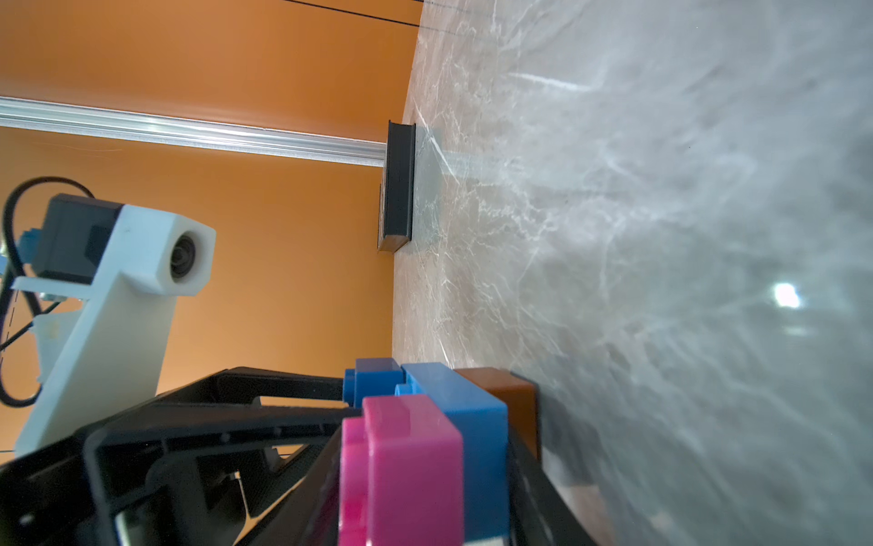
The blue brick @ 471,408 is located 2.2 centimeters from the end effector's fingertips.
